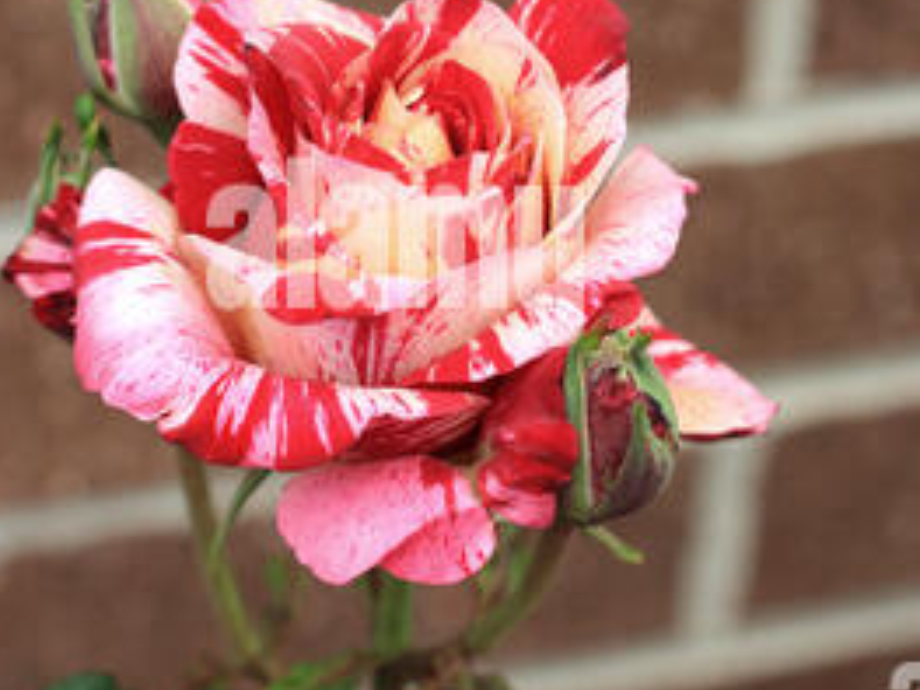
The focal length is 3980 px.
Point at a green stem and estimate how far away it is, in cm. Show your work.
Location: (218, 555)
Edge pixels: (183, 450), (250, 667)
Span in pixels = sqrt((250 - 183)**2 + (667 - 450)**2) = 227 px
True span ~ 3.2 cm
Depth = focal length * true span / span in pixels = 3980 * 3.2 / 227 = 56.1 cm
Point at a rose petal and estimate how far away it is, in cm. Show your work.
Location: (197, 359)
Edge pixels: (78, 271), (439, 446)
Span in pixels = sqrt((439 - 78)**2 + (446 - 271)**2) = 401 px
True span ~ 4.9 cm
Depth = focal length * true span / span in pixels = 3980 * 4.9 / 401 = 48.6 cm
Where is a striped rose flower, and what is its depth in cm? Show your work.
Location: (383, 257)
Edge pixels: (145, 418), (620, 75)
Span in pixels = sqrt((620 - 145)**2 + (418 - 75)**2) = 586 px
True span ~ 7.3 cm
Depth = focal length * true span / span in pixels = 3980 * 7.3 / 586 = 49.6 cm
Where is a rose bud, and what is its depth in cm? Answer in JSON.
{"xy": [131, 1], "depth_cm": 52.6}
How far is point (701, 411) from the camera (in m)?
0.523
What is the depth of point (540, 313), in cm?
49.3
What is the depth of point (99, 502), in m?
0.884
